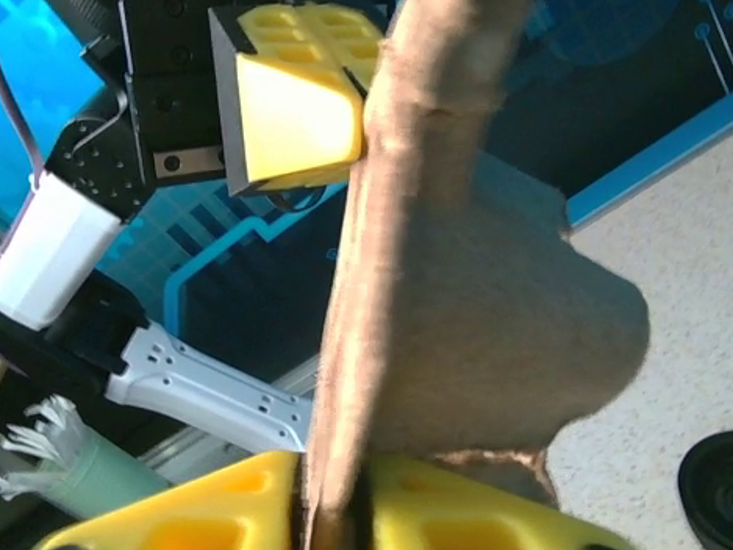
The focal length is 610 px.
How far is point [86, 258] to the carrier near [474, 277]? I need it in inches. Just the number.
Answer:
14.6
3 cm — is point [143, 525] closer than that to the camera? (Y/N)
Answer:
N.
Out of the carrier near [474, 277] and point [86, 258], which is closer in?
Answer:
carrier near [474, 277]
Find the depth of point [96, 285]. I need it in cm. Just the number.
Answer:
49.1
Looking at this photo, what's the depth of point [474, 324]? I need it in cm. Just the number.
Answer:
8.7
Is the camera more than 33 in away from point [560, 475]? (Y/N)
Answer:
N.
